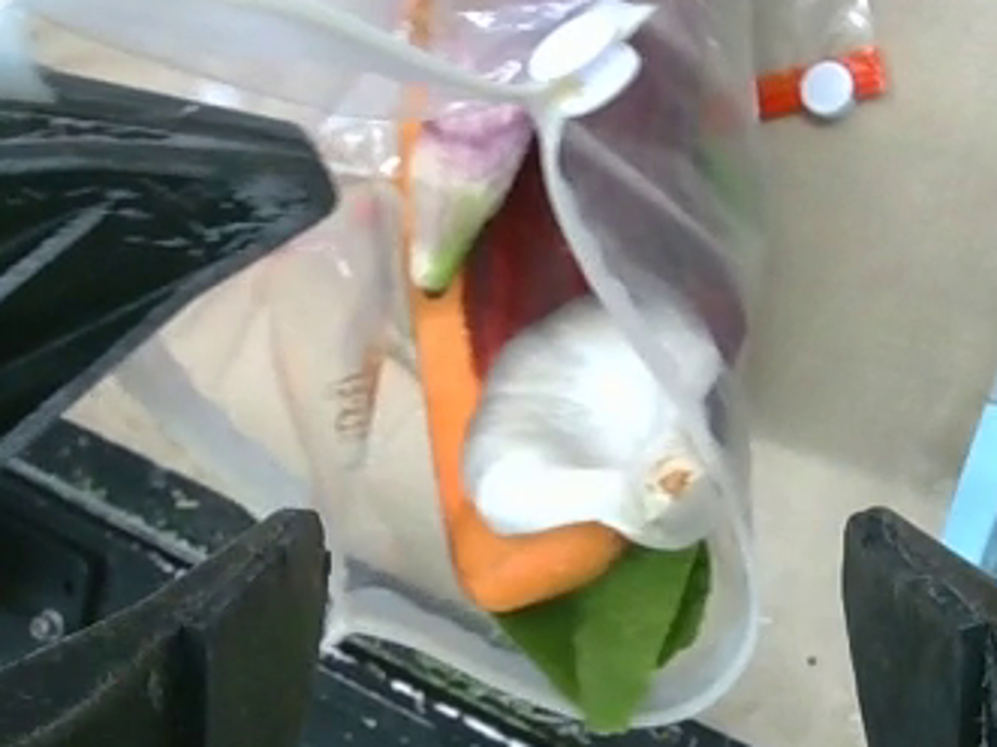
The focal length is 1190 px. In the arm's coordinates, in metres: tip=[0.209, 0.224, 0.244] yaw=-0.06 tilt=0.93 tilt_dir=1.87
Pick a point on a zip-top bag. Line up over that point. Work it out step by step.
Zip-top bag: at (603, 34)
Going straight down, the gripper lands at: (913, 430)
Gap right in the image ≈ -0.019 m
Gap up in the image ≈ 0.076 m
Image right, in the arm's axes = (cos(yaw), sin(yaw)) = (cos(-0.06), sin(-0.06)) = (0.998, -0.060)
Image up, in the arm's axes = (-sin(yaw), cos(yaw)) = (0.060, 0.998)
Move = gap right × image right + gap up × image up = -0.019 × (0.998, -0.060) + 0.076 × (0.060, 0.998) = (-0.014, 0.077) m
Target = tip + move = (0.209, 0.224) + (-0.014, 0.077) = (0.195, 0.301) m
Distance to move = √((-0.014)² + 0.077²) = 0.078 m
Lined up already (within 0.02 m)? 0.078 ≥ 0.02, so no
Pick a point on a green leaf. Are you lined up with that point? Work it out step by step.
Green leaf: at (618, 621)
Going straight down, the gripper lands at: (913, 430)
Gap right in the image ≈ -0.032 m
Gap up in the image ≈ -0.032 m
Image right, in the arm's axes = (cos(yaw), sin(yaw)) = (cos(-0.06), sin(-0.06)) = (0.998, -0.060)
Image up, in the arm's axes = (-sin(yaw), cos(yaw)) = (0.060, 0.998)
Move = gap right × image right + gap up × image up = -0.032 × (0.998, -0.060) + (-0.032) × (0.060, 0.998) = (-0.034, -0.030) m
Target = tip + move = (0.209, 0.224) + (-0.034, -0.030) = (0.175, 0.194) m
Distance to move = √((-0.034)² + (-0.030)²) = 0.045 m
Lined up (within 0.02 m)? 0.045 ≥ 0.02, so no
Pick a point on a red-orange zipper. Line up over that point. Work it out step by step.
Red-orange zipper: at (844, 85)
Going straight down, the gripper lands at: (913, 430)
Gap right in the image ≈ -0.019 m
Gap up in the image ≈ 0.103 m
Image right, in the arm's axes = (cos(yaw), sin(yaw)) = (cos(-0.06), sin(-0.06)) = (0.998, -0.060)
Image up, in the arm's axes = (-sin(yaw), cos(yaw)) = (0.060, 0.998)
Move = gap right × image right + gap up × image up = -0.019 × (0.998, -0.060) + 0.103 × (0.060, 0.998) = (-0.013, 0.104) m
Target = tip + move = (0.209, 0.224) + (-0.013, 0.104) = (0.196, 0.328) m
Distance to move = √((-0.013)² + 0.104²) = 0.105 m
Lined up already (within 0.02 m)? 0.105 ≥ 0.02, so no
